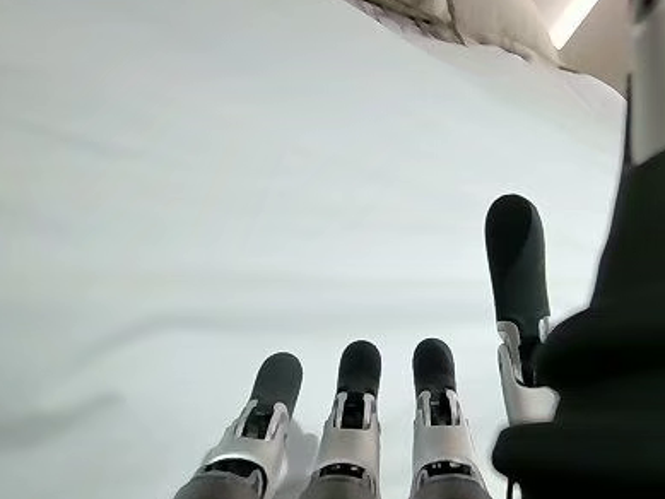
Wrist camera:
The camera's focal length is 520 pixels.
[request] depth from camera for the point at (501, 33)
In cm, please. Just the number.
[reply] 140.2
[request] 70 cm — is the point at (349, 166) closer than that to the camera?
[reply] Yes
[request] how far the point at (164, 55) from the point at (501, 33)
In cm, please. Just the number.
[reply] 125.1
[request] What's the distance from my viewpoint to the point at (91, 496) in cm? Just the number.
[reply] 22.1
